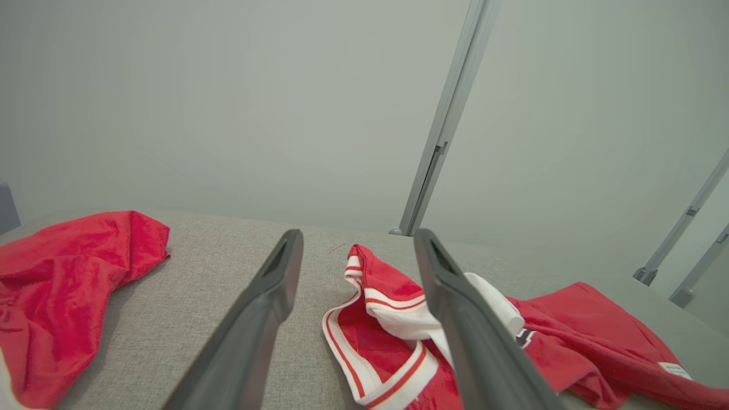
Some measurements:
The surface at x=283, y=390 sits 19.1 cm from the camera.
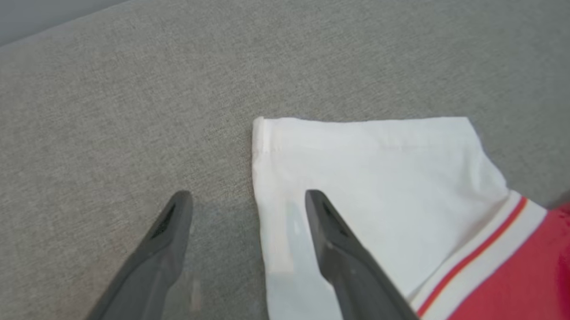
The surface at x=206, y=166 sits 14.3 cm from the camera.
